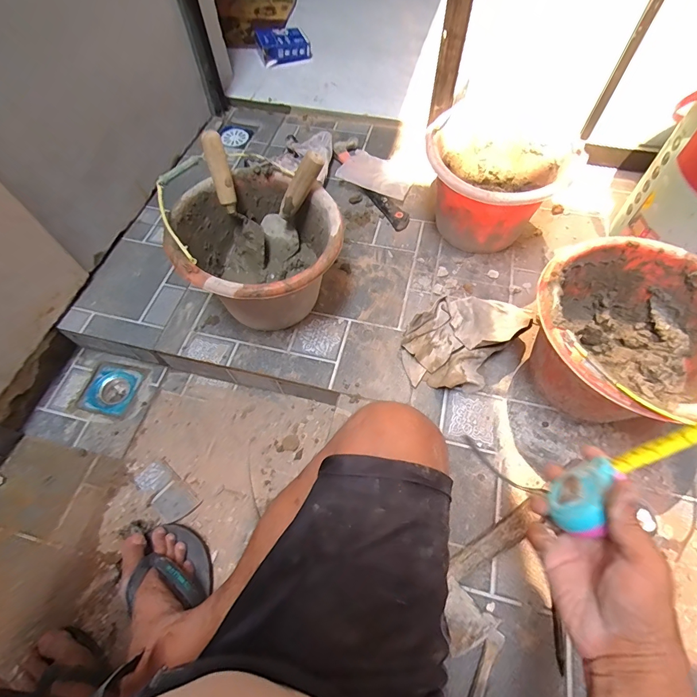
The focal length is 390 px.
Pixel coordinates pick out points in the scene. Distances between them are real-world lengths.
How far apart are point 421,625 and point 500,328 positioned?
0.47 m

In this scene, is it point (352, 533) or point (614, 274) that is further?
point (614, 274)

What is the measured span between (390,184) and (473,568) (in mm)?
808

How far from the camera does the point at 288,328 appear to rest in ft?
2.47

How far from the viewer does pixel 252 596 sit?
1.431ft

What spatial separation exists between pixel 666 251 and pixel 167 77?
1.15 meters

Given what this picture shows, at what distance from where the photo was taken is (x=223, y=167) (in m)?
0.66

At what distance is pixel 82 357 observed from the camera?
818 mm

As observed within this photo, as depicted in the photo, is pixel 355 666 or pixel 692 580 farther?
pixel 692 580

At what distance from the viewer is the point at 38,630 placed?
1.974 ft

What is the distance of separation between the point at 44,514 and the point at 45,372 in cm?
28.3

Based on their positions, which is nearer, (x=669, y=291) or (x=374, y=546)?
(x=374, y=546)

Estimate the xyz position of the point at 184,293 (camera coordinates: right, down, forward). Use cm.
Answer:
(-34.6, -11.7, 81.0)

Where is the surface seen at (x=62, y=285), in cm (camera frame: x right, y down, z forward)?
(-57.9, -12.7, 78.1)

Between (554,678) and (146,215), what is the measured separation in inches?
45.96

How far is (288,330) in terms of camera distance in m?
0.75

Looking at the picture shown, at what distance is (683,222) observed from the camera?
26.35 inches

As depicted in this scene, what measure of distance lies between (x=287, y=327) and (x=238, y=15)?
1483 millimetres

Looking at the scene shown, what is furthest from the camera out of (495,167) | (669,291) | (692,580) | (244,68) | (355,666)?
(244,68)

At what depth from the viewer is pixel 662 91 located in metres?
0.82

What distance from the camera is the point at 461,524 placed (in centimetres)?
58.2

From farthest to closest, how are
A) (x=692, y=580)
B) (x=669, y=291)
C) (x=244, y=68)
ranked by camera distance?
(x=244, y=68), (x=669, y=291), (x=692, y=580)

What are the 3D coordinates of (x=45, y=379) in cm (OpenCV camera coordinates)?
(-62.8, 6.4, 79.9)
